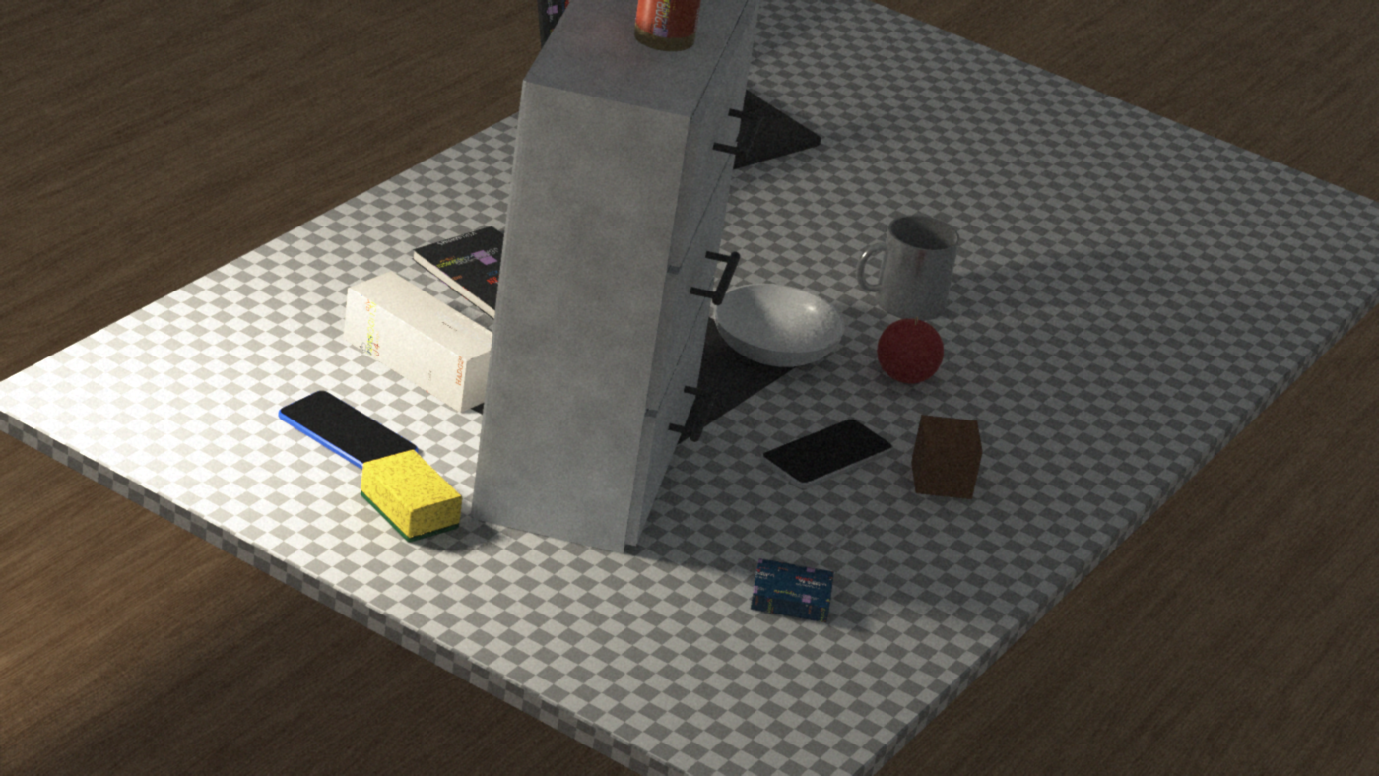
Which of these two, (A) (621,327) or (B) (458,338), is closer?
(A) (621,327)

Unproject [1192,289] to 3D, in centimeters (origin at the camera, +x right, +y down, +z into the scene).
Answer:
(63.4, -12.5, 384.9)

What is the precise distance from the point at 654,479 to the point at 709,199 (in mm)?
303

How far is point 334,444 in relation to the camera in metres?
3.271

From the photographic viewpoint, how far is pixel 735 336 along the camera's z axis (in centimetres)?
350.8

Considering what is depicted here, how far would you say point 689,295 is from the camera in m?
3.152

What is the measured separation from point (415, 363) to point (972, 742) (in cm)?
106.7

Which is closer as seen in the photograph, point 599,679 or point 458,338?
point 599,679

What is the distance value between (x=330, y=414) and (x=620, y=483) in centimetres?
37.2

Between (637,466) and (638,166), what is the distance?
346 mm

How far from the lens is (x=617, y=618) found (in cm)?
308.9

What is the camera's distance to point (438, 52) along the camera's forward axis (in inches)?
219.39

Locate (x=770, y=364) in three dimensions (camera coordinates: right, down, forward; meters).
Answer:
(0.094, -0.027, 3.523)

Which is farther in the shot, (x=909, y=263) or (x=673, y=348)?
(x=909, y=263)

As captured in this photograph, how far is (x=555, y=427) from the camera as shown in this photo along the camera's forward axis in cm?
312.5

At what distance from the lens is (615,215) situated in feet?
9.801

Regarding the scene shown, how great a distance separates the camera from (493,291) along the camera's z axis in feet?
11.743
